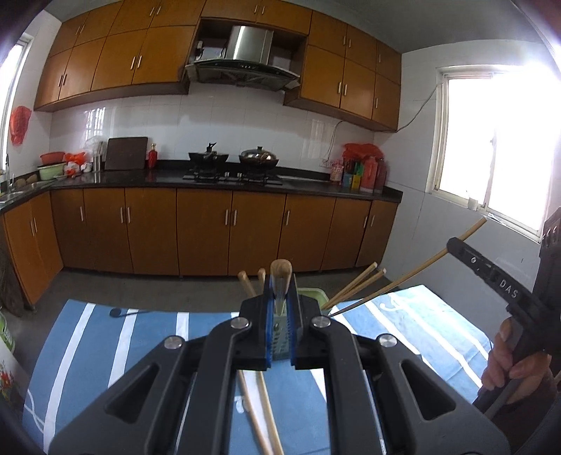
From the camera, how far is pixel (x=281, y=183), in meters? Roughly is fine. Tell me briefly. Pixel (x=281, y=183) appears at a camera distance of 1.6 m.
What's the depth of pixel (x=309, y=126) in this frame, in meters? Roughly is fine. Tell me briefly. The camera sees pixel (x=309, y=126) at a depth of 1.9 m.
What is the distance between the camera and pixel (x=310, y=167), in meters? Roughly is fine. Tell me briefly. The camera sees pixel (x=310, y=167) at a depth of 2.0 m.
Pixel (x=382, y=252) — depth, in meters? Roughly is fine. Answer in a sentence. The distance from the camera to pixel (x=382, y=252) comes out to 2.0 m.
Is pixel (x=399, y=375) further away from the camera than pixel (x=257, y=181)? no
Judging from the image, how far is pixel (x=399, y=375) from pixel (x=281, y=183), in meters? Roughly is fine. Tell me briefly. As the crow flies, pixel (x=399, y=375) to pixel (x=281, y=183) is 1.6 m.
